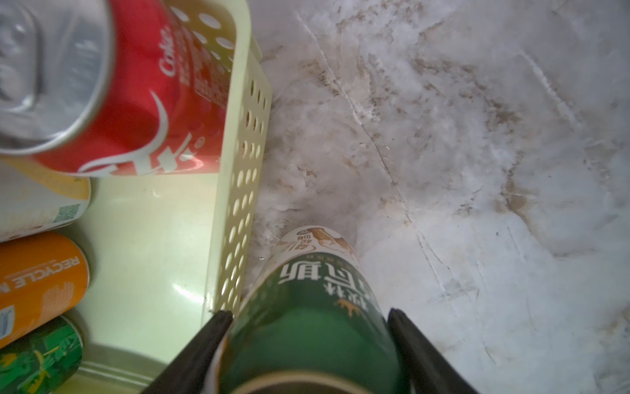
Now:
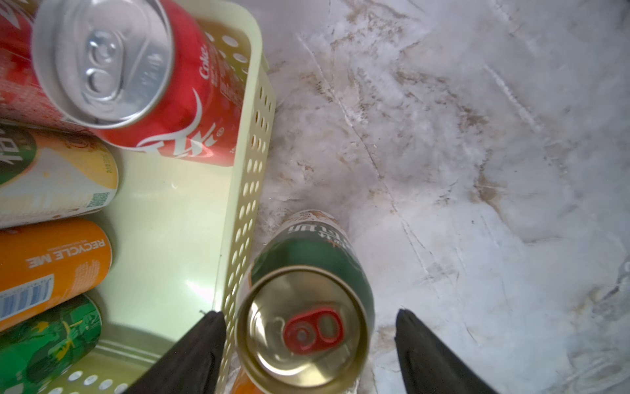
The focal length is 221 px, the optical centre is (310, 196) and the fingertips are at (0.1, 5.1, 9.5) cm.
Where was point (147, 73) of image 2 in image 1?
[77, 70]
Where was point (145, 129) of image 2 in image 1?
[84, 151]
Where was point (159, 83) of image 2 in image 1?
[93, 84]
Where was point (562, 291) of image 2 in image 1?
[593, 309]
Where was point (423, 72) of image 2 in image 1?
[447, 59]
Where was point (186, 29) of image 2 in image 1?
[135, 0]
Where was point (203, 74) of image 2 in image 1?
[165, 69]
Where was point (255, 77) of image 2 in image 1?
[243, 69]
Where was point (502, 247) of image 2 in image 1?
[529, 261]
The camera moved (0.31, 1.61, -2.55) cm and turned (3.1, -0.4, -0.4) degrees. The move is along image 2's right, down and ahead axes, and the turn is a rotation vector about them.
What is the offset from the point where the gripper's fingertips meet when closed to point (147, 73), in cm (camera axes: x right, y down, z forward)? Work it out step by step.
In image 1: (77, 70)
Lens distortion: small
Without the rotation = (77, 70) rotated by (-3.1, 0.4, 0.4) degrees = (88, 85)
Parallax in x = 88 - 147 = -59 px
Pixels from centre = 88 - 310 = -222 px
Depth = (focal length * move right - pixels from centre * move ahead) / parallax = (221 * 0.31 - (-222) * (-2.55)) / (-59) = (68.51 - 566.1) / (-59) = -497.59 / (-59) = 8.4 cm
Right of the camera ≈ -6.2 cm
Down from the camera ≈ -4.4 cm
From the fingertips = (right, down, depth) - fingertips = (-6.2, -4.4, 8.4) - (0.1, 5.1, 9.5) = (-6.3, -9.5, -1.1) cm
Between the fingers? no
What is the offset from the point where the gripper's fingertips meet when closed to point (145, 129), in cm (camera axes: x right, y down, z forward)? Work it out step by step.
In image 1: (84, 151)
Lens distortion: small
Without the rotation = (84, 151) rotated by (-3.1, 0.4, 0.4) degrees = (90, 162)
Parallax in x = 90 - 145 = -55 px
Pixels from centre = 90 - 310 = -220 px
Depth = (focal length * move right - pixels from centre * move ahead) / parallax = (221 * 0.31 - (-220) * (-2.55)) / (-55) = (68.51 - 561) / (-55) = -492.49 / (-55) = 9.0 cm
Right of the camera ≈ -6.7 cm
Down from the camera ≈ -2.5 cm
From the fingertips = (right, down, depth) - fingertips = (-6.7, -2.5, 9.0) - (0.1, 5.1, 9.5) = (-6.8, -7.6, -0.5) cm
Between the fingers? no
